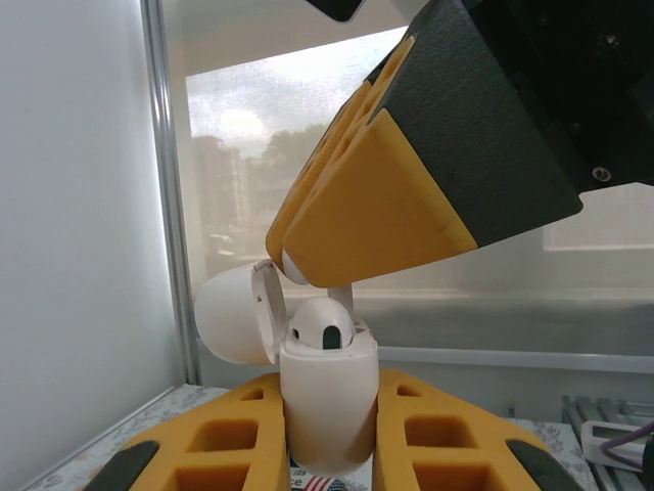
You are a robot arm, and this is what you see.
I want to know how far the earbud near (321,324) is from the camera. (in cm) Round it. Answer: About 8 centimetres from the camera.
